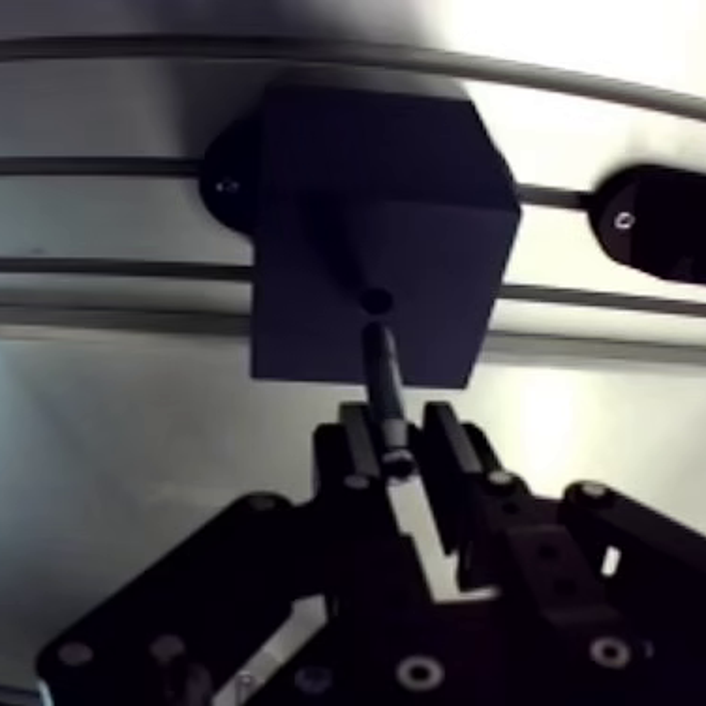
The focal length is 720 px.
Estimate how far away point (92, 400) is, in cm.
34.9
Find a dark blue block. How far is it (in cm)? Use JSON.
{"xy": [378, 226], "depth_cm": 19.5}
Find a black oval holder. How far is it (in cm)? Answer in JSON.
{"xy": [697, 226], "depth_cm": 23.8}
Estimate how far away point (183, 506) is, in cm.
41.5
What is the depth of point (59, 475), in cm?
39.9
